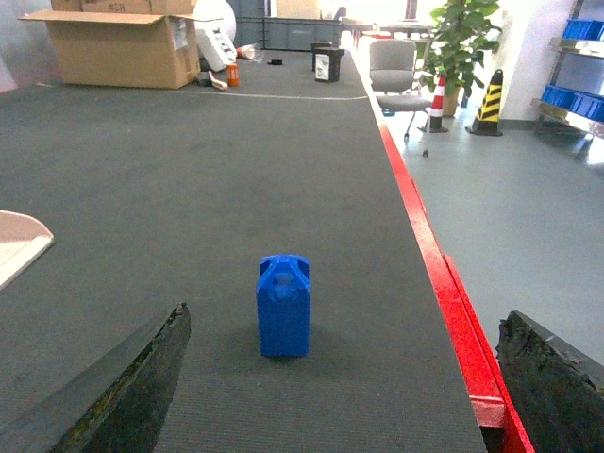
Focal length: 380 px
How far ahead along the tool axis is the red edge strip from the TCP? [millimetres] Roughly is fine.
355 millimeters
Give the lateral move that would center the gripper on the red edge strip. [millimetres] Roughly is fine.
Right: 143 millimeters
